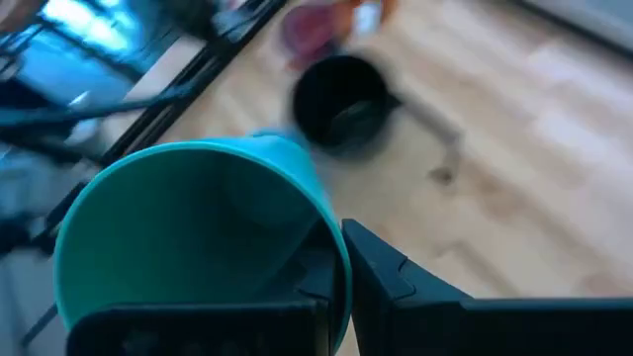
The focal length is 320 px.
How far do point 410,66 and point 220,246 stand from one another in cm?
49.3

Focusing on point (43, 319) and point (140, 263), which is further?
point (43, 319)

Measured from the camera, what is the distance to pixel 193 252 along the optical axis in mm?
136

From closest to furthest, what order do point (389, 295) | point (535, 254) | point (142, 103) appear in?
point (389, 295), point (535, 254), point (142, 103)

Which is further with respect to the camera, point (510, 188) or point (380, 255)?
point (510, 188)

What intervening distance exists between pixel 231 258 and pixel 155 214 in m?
0.043

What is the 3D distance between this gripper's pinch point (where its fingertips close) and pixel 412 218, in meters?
0.391

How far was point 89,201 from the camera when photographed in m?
0.087

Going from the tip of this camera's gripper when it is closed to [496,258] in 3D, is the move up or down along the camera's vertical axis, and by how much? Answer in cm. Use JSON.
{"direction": "down", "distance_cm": 8.7}

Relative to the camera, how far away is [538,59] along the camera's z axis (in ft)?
1.538

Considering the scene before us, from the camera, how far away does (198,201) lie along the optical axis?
144 millimetres

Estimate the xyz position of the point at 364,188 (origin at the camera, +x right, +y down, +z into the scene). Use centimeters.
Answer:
(7.7, 1.5, 51.4)

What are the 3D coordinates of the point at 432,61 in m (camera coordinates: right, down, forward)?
(0.192, -0.193, 0.528)

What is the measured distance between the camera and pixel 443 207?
0.464 m

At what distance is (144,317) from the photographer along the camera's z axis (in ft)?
0.112

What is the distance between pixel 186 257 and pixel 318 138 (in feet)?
0.786

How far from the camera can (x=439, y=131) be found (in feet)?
1.622

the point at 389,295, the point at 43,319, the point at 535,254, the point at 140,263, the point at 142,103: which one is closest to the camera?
the point at 389,295

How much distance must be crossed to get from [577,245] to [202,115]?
66.9 centimetres

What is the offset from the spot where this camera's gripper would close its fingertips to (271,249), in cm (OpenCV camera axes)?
(-3.2, 1.6, 4.9)

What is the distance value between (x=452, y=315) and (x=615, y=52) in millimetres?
582

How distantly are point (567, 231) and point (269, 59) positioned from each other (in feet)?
1.878

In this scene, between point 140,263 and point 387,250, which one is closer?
point 387,250

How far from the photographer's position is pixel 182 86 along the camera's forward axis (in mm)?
702

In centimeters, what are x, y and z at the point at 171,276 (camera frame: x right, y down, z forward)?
(-5.5, 3.7, 12.2)

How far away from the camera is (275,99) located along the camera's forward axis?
0.621m

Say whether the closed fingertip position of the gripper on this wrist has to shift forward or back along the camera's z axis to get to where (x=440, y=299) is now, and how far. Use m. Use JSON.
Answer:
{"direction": "back", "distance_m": 0.050}
